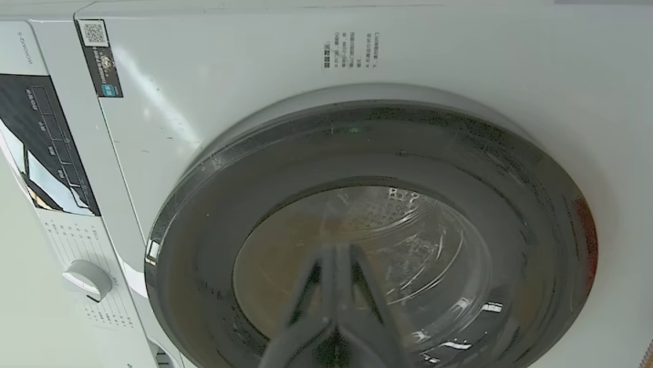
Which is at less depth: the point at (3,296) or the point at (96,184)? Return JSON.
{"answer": "point at (96,184)"}
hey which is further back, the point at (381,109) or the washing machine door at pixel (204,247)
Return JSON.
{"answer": "washing machine door at pixel (204,247)"}
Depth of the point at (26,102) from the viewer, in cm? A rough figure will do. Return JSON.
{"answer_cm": 43}
